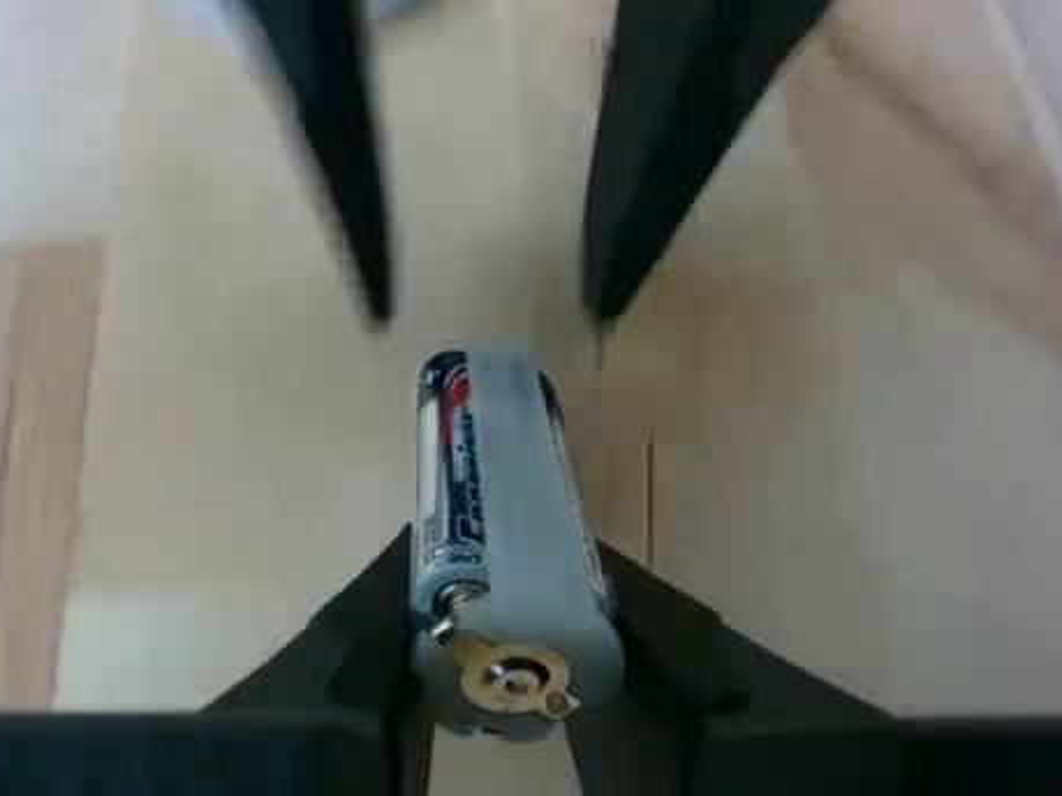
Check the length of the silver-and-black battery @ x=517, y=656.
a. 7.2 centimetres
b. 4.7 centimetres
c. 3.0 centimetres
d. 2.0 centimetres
b
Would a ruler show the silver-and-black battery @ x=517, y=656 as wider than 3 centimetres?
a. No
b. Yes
a
